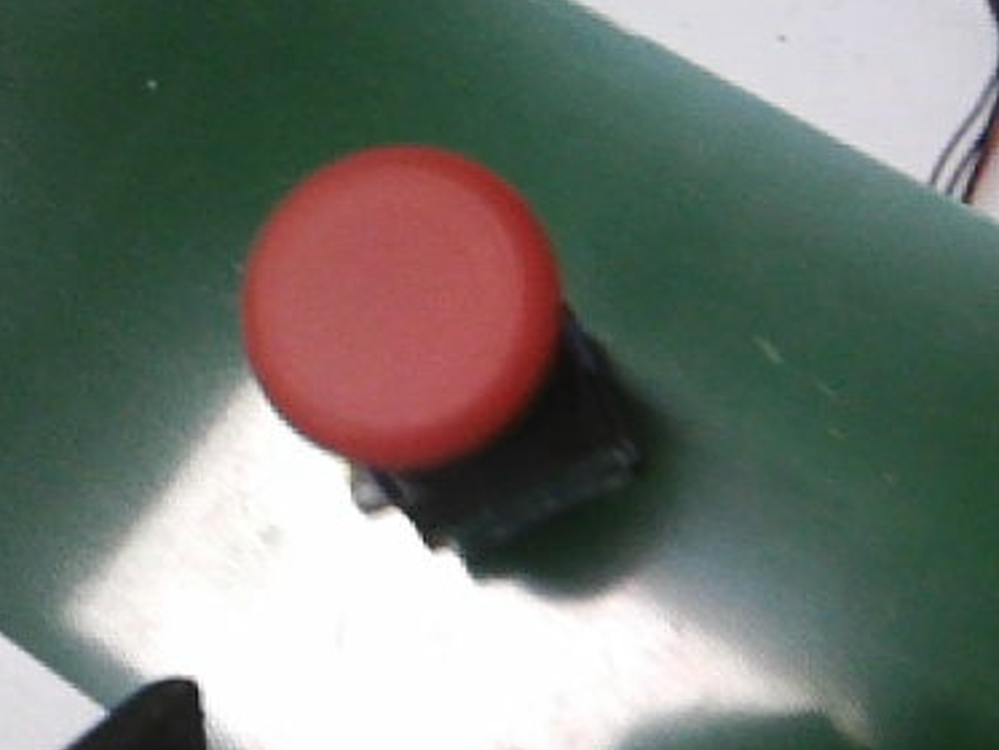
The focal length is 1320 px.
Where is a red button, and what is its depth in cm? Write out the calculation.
Position in the image: (400, 293)
Endpoints: (403, 148), (403, 470)
Size in pixels = 470 - 148 = 322 px
Actual size ≈ 3.6 cm
Depth = focal length * actual size / size in pixels = 1320 * 3.6 / 322 = 14.8 cm
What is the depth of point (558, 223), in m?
0.23
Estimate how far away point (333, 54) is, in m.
0.25
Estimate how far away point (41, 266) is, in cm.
23.9
